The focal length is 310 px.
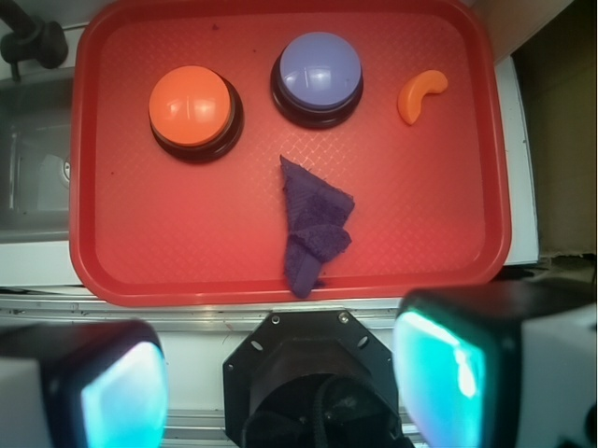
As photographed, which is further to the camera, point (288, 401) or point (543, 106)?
point (543, 106)

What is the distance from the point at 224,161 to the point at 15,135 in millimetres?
222

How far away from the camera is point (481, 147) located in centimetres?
29.5

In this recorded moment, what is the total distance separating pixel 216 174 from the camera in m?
0.290

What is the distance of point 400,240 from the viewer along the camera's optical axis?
291 millimetres

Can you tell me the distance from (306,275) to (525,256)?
228 millimetres

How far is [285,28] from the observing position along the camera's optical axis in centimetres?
29.9

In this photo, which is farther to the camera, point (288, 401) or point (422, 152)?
point (422, 152)

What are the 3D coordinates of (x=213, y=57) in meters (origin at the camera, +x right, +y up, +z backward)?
(-0.069, 0.168, -0.295)

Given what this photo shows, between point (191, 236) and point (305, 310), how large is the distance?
125mm

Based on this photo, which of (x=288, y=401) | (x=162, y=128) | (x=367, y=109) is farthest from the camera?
(x=367, y=109)

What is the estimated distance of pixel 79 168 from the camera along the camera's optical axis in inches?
10.93

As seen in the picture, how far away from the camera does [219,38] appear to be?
0.973 ft

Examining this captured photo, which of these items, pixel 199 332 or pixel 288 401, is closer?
pixel 288 401

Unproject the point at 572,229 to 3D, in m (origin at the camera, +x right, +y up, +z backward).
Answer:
(0.272, -0.001, -0.267)

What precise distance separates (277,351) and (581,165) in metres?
0.322

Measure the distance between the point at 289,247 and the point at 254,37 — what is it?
21.0cm

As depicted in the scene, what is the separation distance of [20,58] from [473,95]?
45.7 cm

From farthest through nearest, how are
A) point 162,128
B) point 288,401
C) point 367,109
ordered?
point 367,109, point 162,128, point 288,401

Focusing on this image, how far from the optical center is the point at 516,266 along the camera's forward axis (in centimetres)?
29.8

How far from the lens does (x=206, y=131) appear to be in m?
0.257

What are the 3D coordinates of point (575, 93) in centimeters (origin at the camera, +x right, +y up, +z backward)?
(27.1, 12.5, -25.3)

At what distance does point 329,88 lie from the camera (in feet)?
0.858
